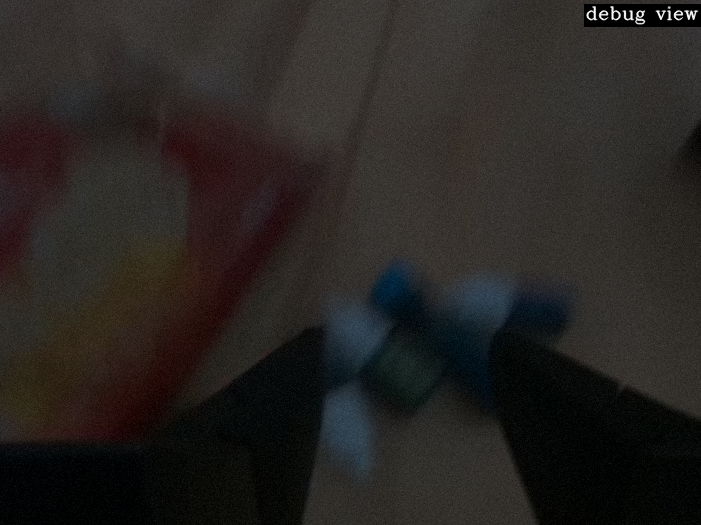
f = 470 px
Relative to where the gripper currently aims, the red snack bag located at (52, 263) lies 10.0cm left and 0.8cm up.
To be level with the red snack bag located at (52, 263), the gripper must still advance 3.2cm.
